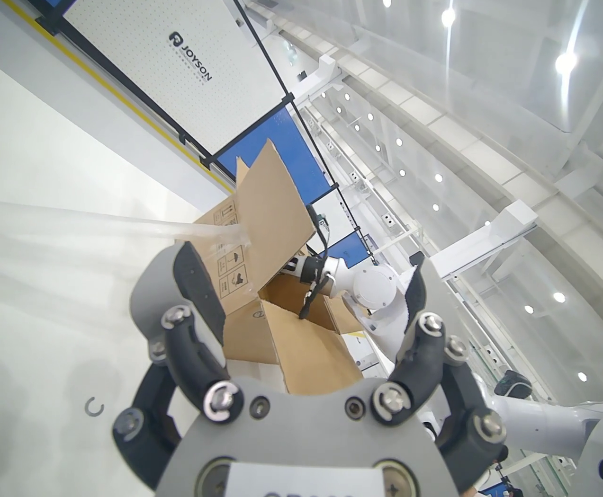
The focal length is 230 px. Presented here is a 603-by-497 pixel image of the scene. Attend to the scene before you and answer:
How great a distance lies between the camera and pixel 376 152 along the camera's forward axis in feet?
24.434

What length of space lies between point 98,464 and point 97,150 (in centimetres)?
46.6

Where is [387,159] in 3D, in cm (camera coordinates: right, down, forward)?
(279.0, -291.1, 725.9)

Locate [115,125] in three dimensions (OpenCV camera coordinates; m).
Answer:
(-1.267, -0.836, 1.484)

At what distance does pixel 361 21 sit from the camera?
17.468ft

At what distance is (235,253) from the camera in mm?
323

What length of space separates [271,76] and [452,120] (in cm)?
502.7

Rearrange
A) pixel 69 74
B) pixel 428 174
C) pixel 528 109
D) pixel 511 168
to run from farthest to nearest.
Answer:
pixel 428 174
pixel 511 168
pixel 528 109
pixel 69 74

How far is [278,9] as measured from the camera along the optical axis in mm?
7179

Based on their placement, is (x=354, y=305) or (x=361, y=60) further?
(x=361, y=60)

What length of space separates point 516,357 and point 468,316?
1423mm

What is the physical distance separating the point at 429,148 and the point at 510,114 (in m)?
1.944

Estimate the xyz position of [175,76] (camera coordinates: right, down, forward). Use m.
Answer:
(-1.041, -1.412, 1.795)

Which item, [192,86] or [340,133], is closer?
[192,86]

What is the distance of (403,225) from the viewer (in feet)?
22.432

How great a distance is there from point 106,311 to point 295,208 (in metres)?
0.269

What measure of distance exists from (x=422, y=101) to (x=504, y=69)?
2111 millimetres

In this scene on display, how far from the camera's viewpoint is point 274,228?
29.1 cm

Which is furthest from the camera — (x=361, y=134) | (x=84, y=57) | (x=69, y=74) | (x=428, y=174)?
(x=361, y=134)

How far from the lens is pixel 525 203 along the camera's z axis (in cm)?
402.5

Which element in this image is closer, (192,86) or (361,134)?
(192,86)

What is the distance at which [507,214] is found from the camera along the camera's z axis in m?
3.978

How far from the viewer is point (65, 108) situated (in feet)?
3.840
